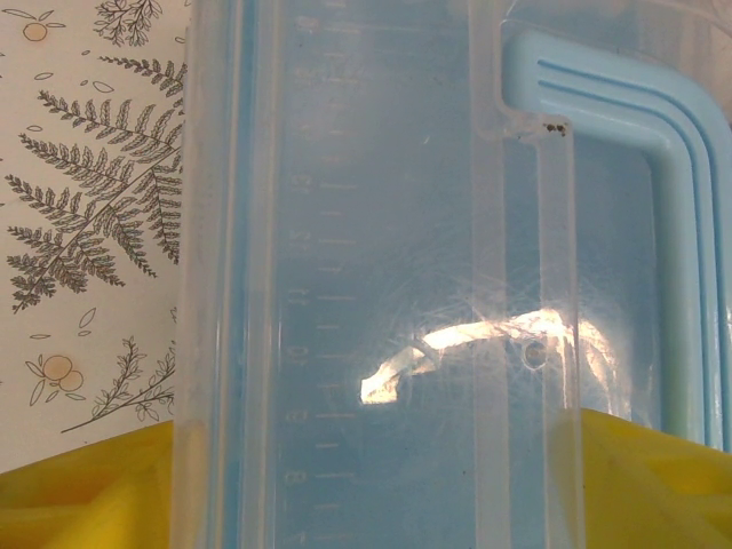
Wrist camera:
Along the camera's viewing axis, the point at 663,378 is 23.1 centimeters out.
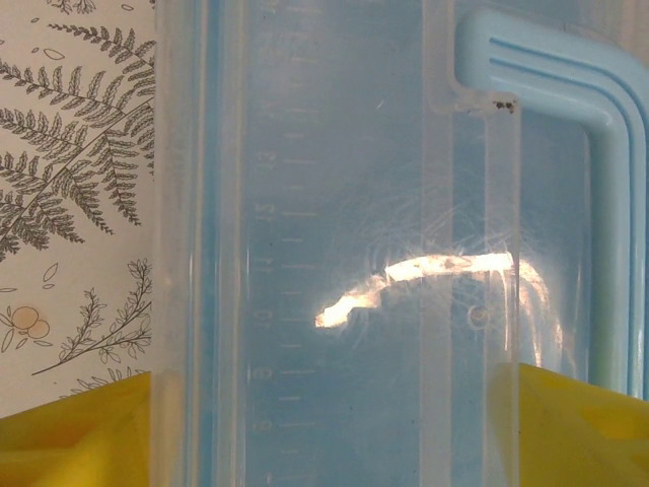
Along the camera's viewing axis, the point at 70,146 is 17.8 centimeters out.
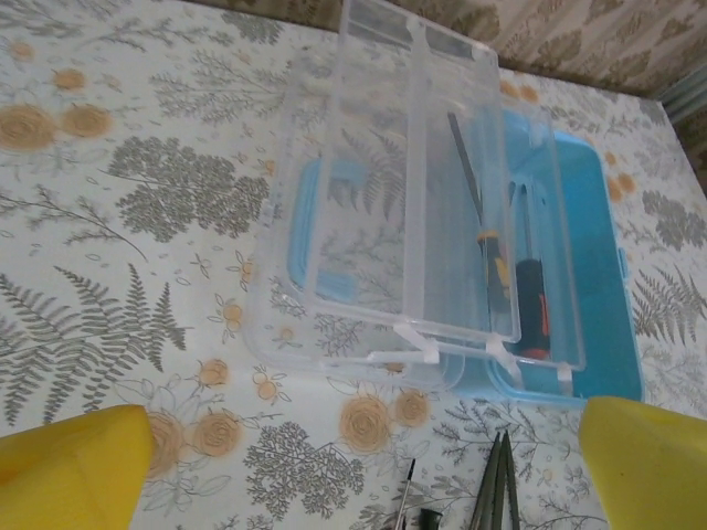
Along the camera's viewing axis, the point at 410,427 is 33.3 centimeters out.
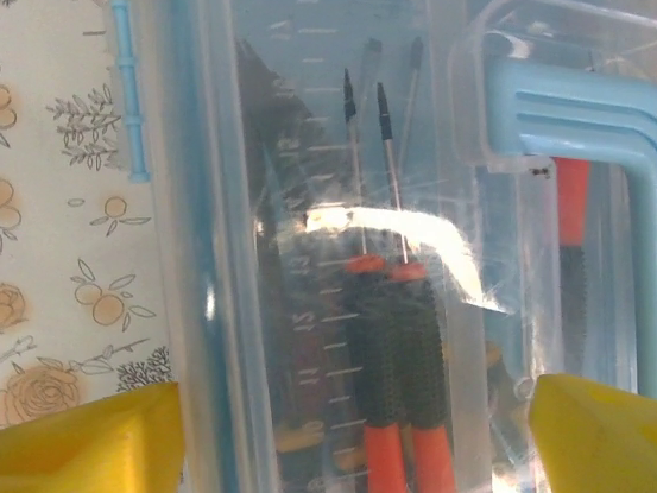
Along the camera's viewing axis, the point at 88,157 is 18.9 centimeters out.
